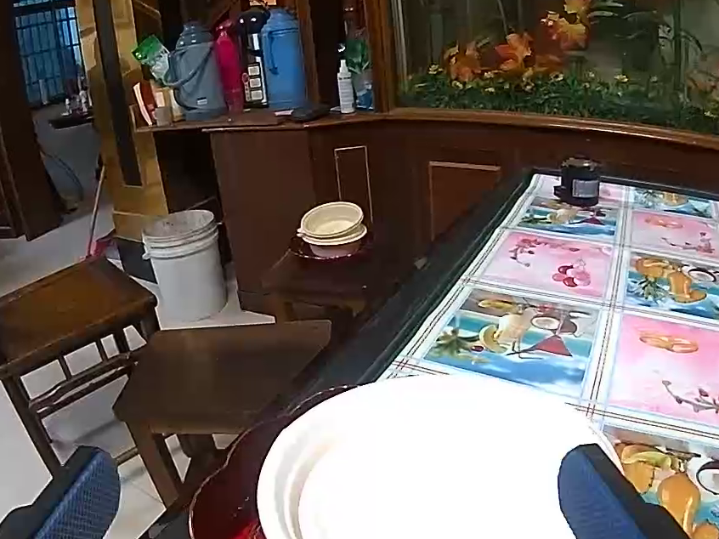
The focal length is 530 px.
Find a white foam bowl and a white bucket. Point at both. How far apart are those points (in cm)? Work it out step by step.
White foam bowl: pixel (407, 501), depth ≈ 21.3 cm
White bucket: pixel (181, 247), depth ≈ 191.0 cm
Difference in the image plane ≈ 67.3 cm
Depth difference = 191.0 - 21.3 = 169.7 cm
Straight-line distance = √(difference in the image plane² + depth difference²) = √(67.3² + 169.7²) = 182.6 cm
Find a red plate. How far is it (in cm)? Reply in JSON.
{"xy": [223, 519], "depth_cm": 23.9}
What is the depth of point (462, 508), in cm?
20.2
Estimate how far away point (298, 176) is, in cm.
163.1
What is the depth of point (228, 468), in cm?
25.3
